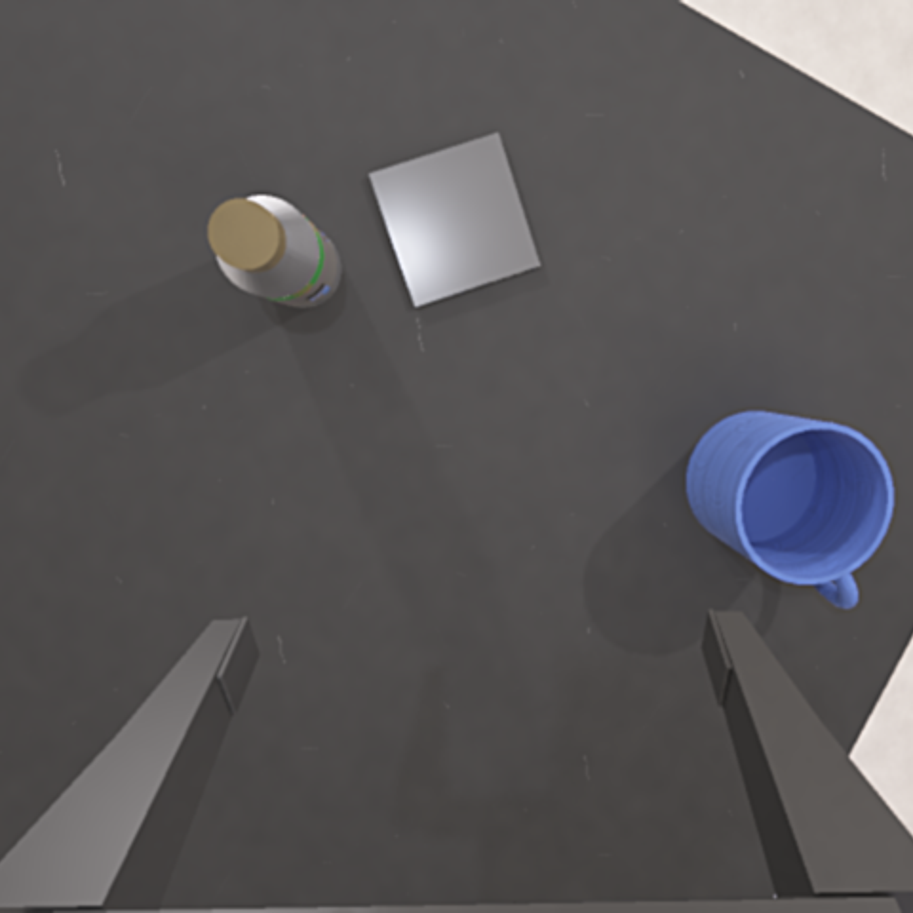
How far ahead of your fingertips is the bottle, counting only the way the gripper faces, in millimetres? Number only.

195

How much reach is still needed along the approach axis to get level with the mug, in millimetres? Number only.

253

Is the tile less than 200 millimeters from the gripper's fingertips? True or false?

False

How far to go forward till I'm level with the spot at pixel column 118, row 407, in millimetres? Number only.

252

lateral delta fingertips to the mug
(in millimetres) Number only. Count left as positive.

-191

